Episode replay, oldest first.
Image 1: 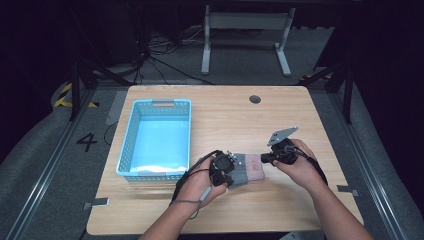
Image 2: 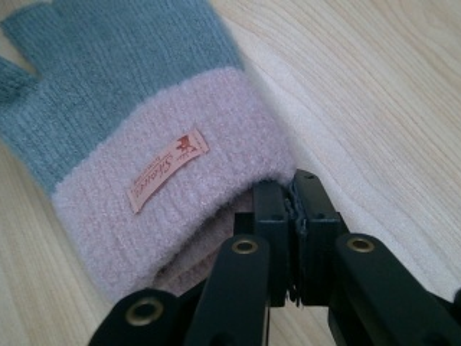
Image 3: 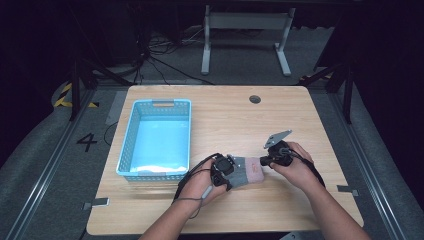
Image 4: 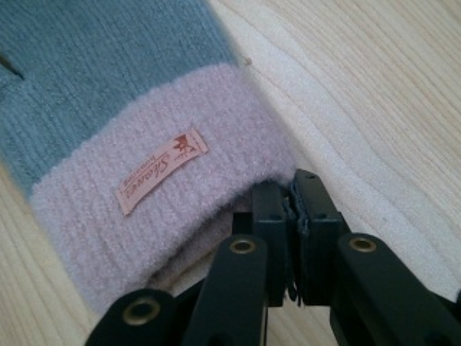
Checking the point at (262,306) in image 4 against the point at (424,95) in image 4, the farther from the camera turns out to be the point at (424,95) in image 4.
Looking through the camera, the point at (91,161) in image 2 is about 14.2 cm away.
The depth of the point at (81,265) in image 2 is 15.2 cm.
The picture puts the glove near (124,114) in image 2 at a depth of 15.6 cm.
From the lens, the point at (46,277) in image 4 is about 12.6 cm away.
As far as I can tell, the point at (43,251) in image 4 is 12.9 cm from the camera.
